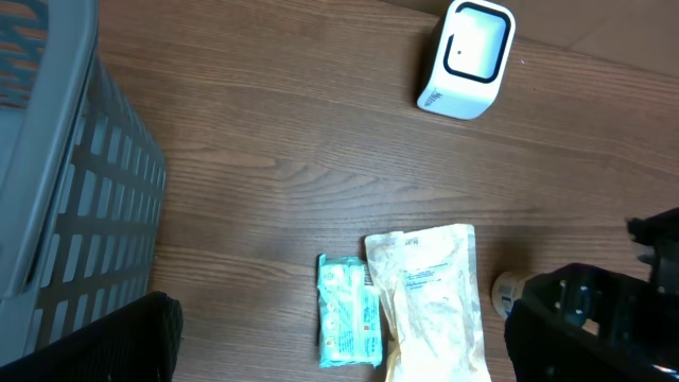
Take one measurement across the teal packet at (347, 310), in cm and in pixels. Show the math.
True size ~ 6.8 cm
Endpoints: (319, 311), (378, 310)
Size in pixels = sqrt((378 - 319)**2 + (311 - 310)**2) = 59 px
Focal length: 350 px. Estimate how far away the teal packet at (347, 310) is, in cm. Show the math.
Depth = focal length * true size / size in pixels = 350 * 6.8 / 59 = 40.3 cm
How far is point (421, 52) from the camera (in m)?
0.488
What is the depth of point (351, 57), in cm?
46.8
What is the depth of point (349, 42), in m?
0.471
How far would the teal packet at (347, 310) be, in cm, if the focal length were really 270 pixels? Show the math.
Depth = focal length * true size / size in pixels = 270 * 6.8 / 59 = 31.1 cm
